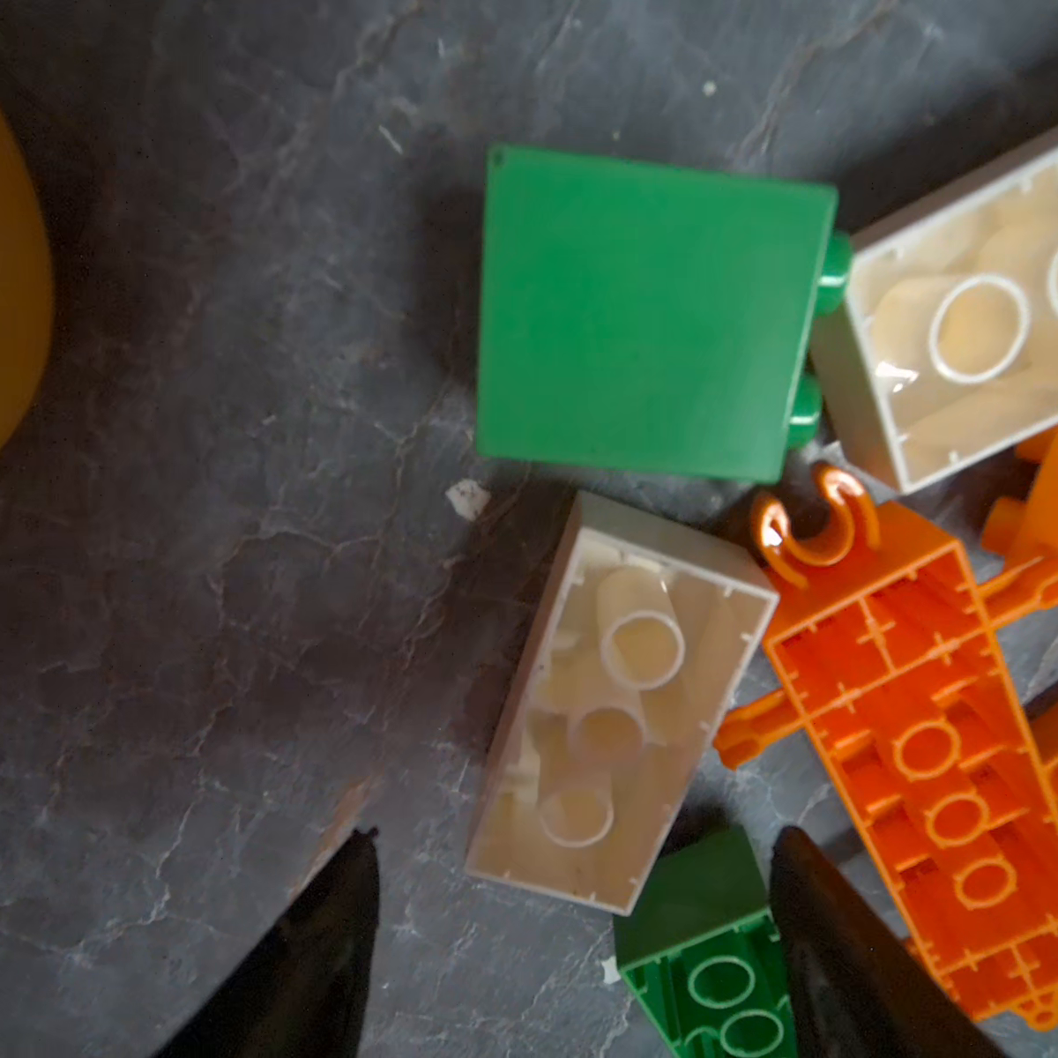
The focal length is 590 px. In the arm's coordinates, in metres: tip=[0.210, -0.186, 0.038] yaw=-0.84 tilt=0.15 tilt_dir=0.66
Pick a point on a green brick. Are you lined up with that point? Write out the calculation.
Green brick: at (707, 925)
Spot straight below the gripper: (575, 820)
Error right in the image ≈ 0.025 m
Error up in the image ≈ -0.024 m
Image right, in the arm's axes = (cos(yaw), sin(yaw)) = (cos(-0.84), sin(-0.84)) = (0.667, -0.745)
Image up, in the arm's axes = (-sin(yaw), cos(yaw)) = (0.745, 0.667)
Move = error right × image right + error up × image up = 0.025 × (0.667, -0.745) + (-0.024) × (0.745, 0.667) = (-0.001, -0.035) m
Goal = tip + move = (0.210, -0.186) + (-0.001, -0.035) = (0.209, -0.221) m
Distance to move = √((-0.001)² + (-0.035)²) = 0.035 m
Lined up (within 0.02 m)? 0.035 ≥ 0.02, so no
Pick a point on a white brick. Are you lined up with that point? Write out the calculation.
White brick: at (621, 695)
Spot straight below the gripper: (575, 820)
Error right in the image ≈ 0.008 m
Error up in the image ≈ 0.024 m
Image right, in the arm's axes = (cos(yaw), sin(yaw)) = (cos(-0.84), sin(-0.84)) = (0.667, -0.745)
Image up, in the arm's axes = (-sin(yaw), cos(yaw)) = (0.745, 0.667)
Move = error right × image right + error up × image up = 0.008 × (0.667, -0.745) + 0.024 × (0.745, 0.667) = (0.023, 0.010) m
Goal = tip + move = (0.210, -0.186) + (0.023, 0.010) = (0.233, -0.176) m
Distance to move = √(0.023² + 0.010²) = 0.025 m
Lined up (within 0.02 m)? 0.025 ≥ 0.02, so no
